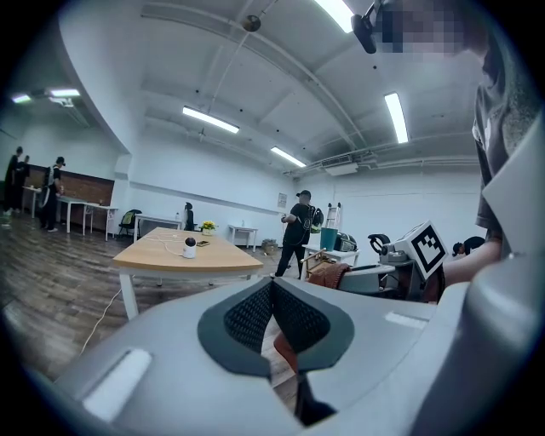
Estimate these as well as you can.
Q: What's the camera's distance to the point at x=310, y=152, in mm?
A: Roughly 3875 mm.
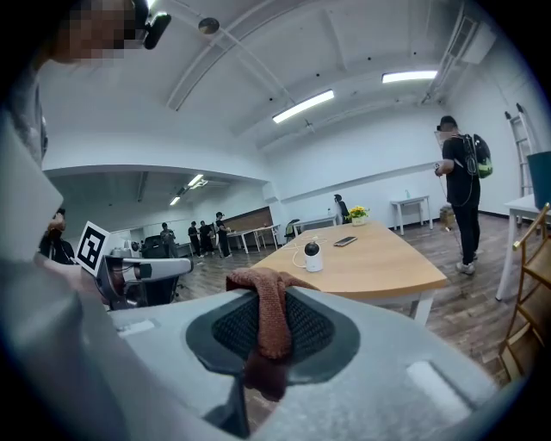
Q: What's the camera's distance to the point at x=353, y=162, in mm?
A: Roughly 2841 mm.
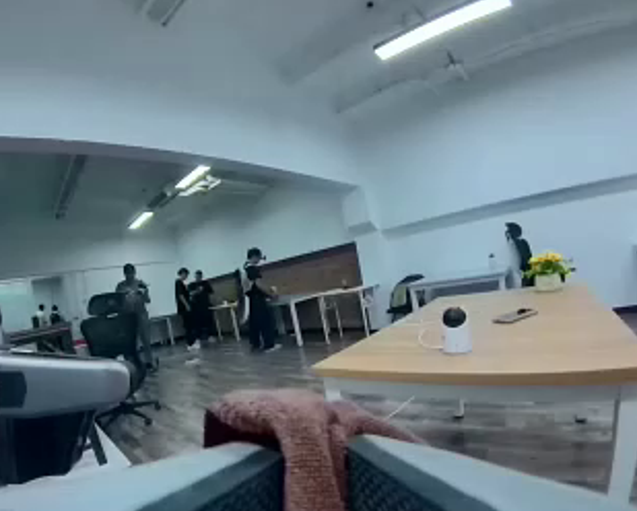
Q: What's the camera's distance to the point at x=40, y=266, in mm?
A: Roughly 4520 mm.
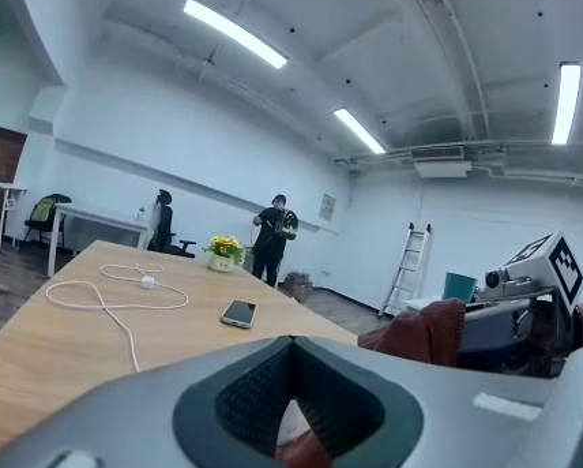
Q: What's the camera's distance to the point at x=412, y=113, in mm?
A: Roughly 2779 mm.
